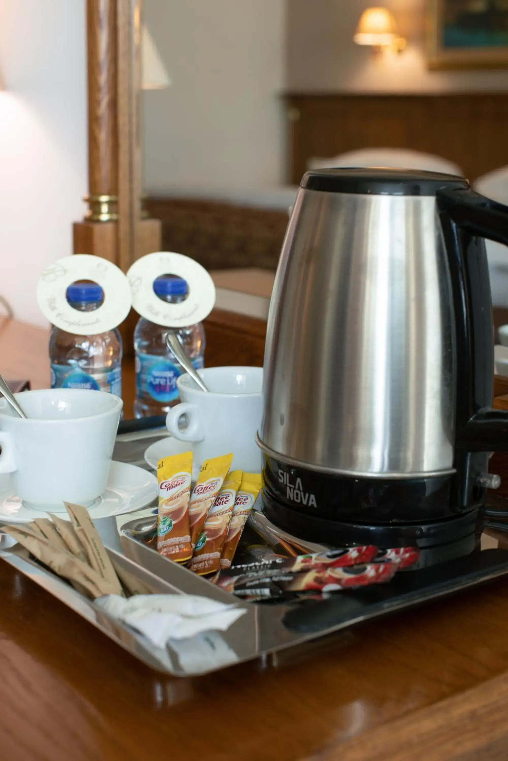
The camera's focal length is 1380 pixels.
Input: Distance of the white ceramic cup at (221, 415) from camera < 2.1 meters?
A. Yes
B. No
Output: A
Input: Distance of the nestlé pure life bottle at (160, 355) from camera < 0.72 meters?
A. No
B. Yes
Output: A
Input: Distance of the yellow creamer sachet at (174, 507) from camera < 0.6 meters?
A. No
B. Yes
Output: A
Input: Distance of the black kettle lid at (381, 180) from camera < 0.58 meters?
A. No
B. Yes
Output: A
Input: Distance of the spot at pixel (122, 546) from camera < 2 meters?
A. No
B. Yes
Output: B
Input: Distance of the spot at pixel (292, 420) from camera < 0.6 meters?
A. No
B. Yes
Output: A
